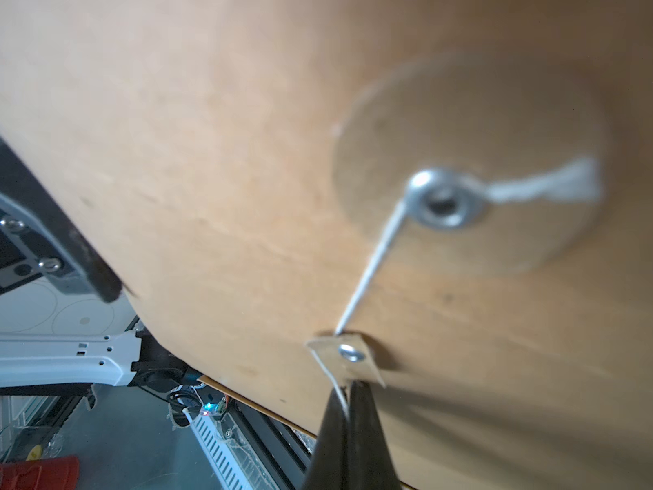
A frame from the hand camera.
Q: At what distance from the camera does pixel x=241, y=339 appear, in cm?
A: The depth is 10.9 cm.
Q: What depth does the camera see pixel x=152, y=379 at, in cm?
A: I'd estimate 44.1 cm.
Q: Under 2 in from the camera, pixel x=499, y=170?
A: Yes.
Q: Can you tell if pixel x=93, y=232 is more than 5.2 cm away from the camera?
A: Yes.
